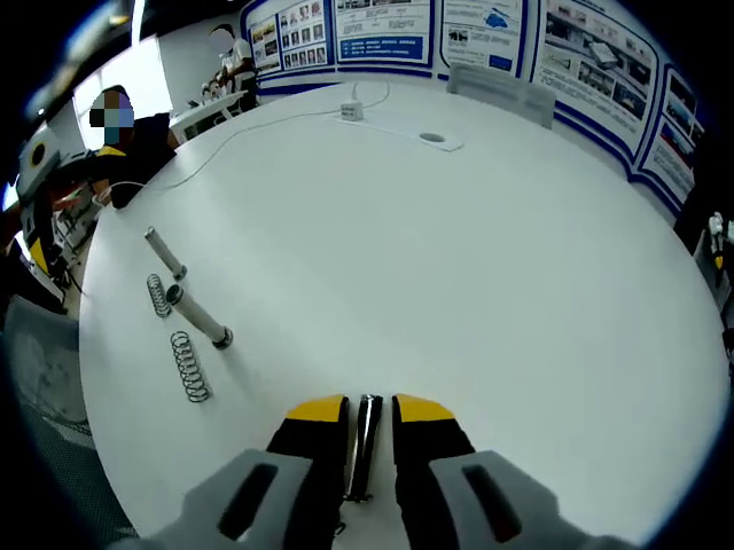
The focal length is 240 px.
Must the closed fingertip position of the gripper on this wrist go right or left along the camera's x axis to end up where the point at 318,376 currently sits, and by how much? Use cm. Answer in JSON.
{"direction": "left", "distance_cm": 3.4}

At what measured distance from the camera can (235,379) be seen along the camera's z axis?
12.6 cm

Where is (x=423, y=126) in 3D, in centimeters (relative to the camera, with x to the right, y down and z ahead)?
(9.6, -28.6, 36.6)

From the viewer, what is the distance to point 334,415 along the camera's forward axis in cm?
8.6

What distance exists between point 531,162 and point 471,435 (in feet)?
1.360

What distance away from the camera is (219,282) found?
0.171 m

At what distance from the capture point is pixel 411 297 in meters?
0.159

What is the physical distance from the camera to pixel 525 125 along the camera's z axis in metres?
0.484

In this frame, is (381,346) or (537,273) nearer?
(381,346)

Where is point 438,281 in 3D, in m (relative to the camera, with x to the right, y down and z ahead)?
(0.048, -0.002, 0.166)

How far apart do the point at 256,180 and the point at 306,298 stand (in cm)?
20.3

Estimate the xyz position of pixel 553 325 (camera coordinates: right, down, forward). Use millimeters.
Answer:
(135, 31, 141)

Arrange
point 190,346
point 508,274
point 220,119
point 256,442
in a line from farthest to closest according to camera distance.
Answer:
point 220,119 > point 508,274 > point 190,346 > point 256,442

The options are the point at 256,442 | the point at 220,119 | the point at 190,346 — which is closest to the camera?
the point at 256,442

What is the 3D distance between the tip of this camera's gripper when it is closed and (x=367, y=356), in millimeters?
23

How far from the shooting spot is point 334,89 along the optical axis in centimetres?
67.3

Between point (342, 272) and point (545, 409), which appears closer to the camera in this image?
point (545, 409)

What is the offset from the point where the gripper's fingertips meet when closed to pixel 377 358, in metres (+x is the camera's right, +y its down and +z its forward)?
(0.000, -0.019, 0.010)

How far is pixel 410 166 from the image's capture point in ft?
0.871

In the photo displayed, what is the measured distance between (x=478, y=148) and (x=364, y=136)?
18.4 cm

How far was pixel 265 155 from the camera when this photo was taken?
312 mm

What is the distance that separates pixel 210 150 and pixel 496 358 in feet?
1.949

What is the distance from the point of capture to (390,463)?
0.326ft

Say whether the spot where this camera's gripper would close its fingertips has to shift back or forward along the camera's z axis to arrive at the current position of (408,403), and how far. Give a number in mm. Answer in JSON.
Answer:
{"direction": "back", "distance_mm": 31}

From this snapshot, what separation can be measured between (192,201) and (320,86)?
3226mm

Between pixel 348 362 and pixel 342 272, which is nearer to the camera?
pixel 348 362

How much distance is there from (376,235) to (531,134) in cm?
57.7
